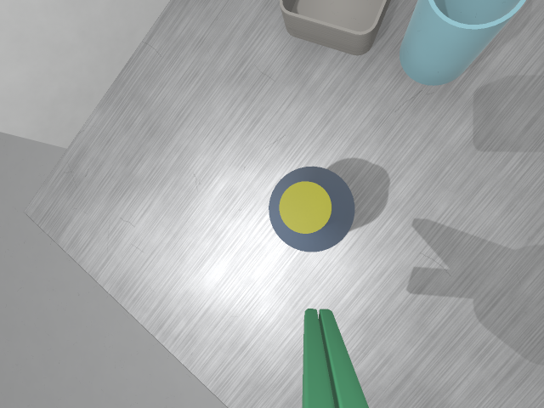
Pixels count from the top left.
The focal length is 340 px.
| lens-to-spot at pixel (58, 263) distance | 112.0 cm |
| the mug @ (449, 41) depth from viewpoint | 24.4 cm |
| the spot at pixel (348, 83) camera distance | 33.5 cm |
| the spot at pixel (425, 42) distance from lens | 26.2 cm |
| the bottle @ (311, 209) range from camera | 19.2 cm |
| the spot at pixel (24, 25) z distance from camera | 49.6 cm |
